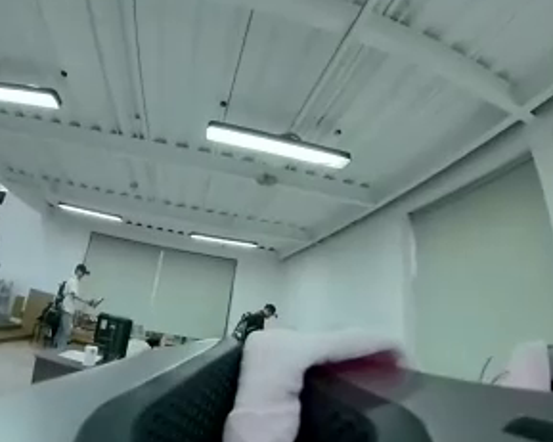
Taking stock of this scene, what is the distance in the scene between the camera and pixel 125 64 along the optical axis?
1851mm

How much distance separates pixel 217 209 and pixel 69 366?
3297 millimetres

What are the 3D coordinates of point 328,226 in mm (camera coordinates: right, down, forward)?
(825, 97, 4626)

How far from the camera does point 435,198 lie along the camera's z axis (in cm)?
290.9

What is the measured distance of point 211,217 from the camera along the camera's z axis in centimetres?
470.9

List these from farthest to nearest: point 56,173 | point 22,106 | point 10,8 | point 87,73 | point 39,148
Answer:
1. point 56,173
2. point 39,148
3. point 22,106
4. point 87,73
5. point 10,8

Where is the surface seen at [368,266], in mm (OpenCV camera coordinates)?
(1210, 612, 3783)

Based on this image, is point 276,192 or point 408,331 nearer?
point 408,331

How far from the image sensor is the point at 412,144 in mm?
2602

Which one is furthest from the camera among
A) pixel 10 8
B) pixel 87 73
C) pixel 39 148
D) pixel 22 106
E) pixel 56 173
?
pixel 56 173

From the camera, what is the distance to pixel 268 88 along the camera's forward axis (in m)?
2.096

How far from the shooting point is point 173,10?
57.09 inches

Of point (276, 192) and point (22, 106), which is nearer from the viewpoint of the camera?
point (22, 106)

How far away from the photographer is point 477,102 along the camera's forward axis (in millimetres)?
1981

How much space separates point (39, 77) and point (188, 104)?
4.748 feet

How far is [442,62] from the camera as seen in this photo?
1.514 m

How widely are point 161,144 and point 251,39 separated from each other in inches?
64.41

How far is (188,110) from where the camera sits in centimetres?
236.1

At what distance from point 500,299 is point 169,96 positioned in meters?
3.283

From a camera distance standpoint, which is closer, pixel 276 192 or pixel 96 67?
pixel 96 67

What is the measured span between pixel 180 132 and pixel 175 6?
1391mm

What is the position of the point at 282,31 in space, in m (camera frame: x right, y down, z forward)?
(0.059, -1.191, 1.608)

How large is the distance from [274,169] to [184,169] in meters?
1.151
